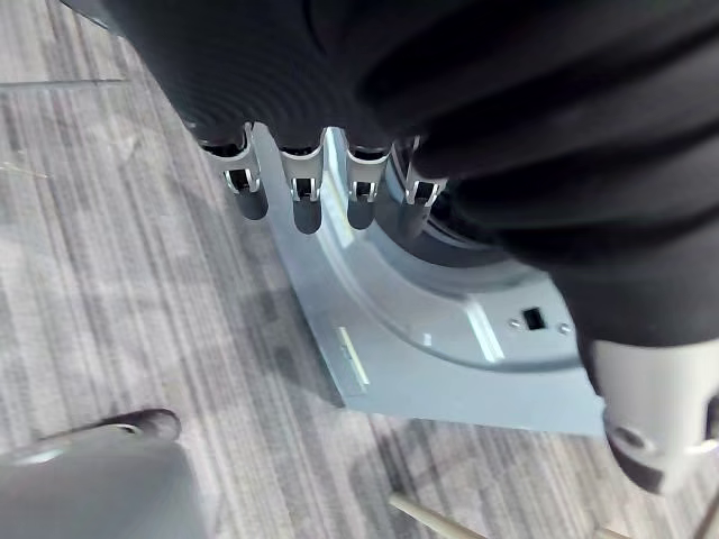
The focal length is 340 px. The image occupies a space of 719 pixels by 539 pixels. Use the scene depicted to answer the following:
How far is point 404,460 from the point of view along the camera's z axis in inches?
27.71

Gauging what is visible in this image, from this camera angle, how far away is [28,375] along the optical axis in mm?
504

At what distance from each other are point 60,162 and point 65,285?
212 mm

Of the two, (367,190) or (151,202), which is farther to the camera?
(151,202)

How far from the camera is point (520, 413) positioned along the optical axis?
336 millimetres

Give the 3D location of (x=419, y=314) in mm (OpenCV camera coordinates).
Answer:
(59, 40, 392)

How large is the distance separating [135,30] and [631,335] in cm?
15.6

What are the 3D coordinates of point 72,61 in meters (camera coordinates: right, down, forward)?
(-0.535, -0.395, 0.610)

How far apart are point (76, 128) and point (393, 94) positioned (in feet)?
2.51

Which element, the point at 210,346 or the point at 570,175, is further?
the point at 210,346

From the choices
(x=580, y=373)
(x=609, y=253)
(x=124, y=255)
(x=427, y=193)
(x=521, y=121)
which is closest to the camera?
(x=521, y=121)

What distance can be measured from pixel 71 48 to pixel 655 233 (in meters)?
0.91

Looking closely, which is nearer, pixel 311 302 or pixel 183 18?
pixel 183 18

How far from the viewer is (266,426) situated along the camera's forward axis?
0.61 meters

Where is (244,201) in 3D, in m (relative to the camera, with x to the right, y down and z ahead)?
(-0.054, -0.034, 0.149)

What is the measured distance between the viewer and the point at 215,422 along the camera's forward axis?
0.58 metres

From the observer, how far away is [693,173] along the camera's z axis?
0.06 metres

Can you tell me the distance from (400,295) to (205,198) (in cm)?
45.5

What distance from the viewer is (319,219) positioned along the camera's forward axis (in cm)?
17.7

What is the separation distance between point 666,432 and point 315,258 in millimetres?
504

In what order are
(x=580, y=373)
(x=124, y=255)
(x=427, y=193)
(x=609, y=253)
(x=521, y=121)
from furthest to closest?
(x=124, y=255) → (x=580, y=373) → (x=427, y=193) → (x=609, y=253) → (x=521, y=121)

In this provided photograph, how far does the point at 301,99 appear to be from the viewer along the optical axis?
0.262 feet

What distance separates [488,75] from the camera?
59 millimetres
